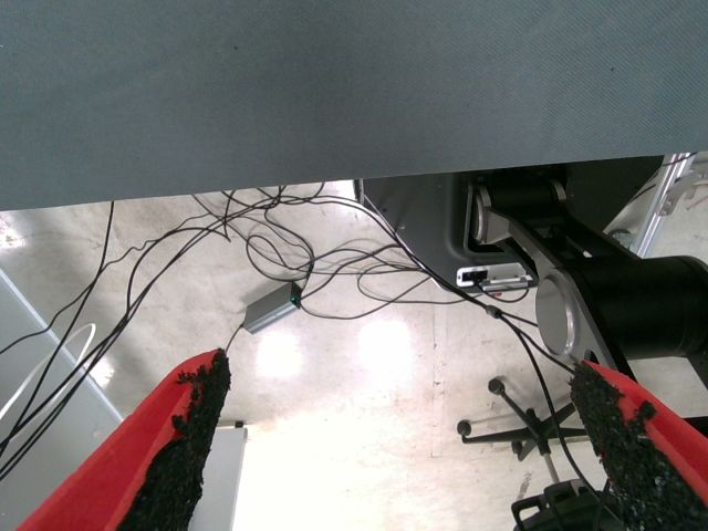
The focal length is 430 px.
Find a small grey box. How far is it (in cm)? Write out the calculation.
Pixel: (271, 311)
Opposite edges: (243, 324), (301, 291)
Size in the image = sqrt((301 - 243)**2 + (324 - 291)**2) = 67 px
True size ~ 22.4 cm
Depth = focal length * true size / size in the image = 430 * 22.4 / 67 = 143.8 cm
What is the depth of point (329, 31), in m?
0.168
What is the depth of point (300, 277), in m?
1.419
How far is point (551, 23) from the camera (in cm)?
17.1
